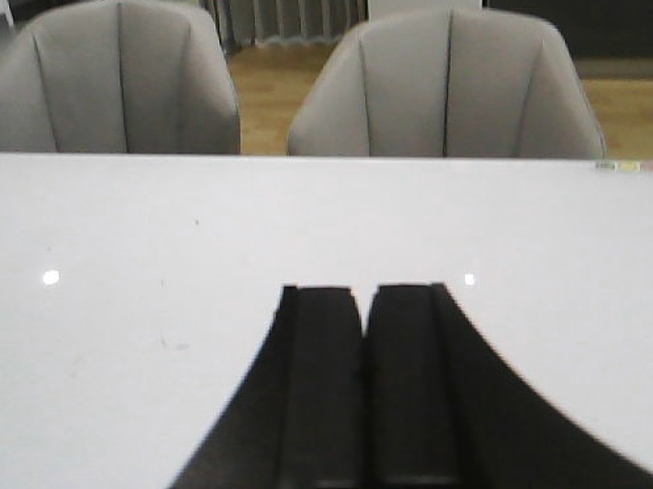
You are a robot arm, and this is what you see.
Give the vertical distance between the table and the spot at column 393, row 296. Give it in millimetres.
Relative to the table, the height of the spot at column 393, row 296 is 335 mm.
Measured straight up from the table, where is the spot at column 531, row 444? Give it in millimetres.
Measured up from the table, the spot at column 531, row 444 is at 343 mm.
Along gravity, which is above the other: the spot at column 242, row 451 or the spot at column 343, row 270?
Of the spot at column 242, row 451 and the spot at column 343, row 270, the spot at column 242, row 451 is higher.
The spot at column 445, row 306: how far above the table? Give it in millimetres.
Relative to the table, the height of the spot at column 445, row 306 is 336 mm.
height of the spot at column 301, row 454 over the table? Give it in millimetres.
The spot at column 301, row 454 is 341 mm above the table.
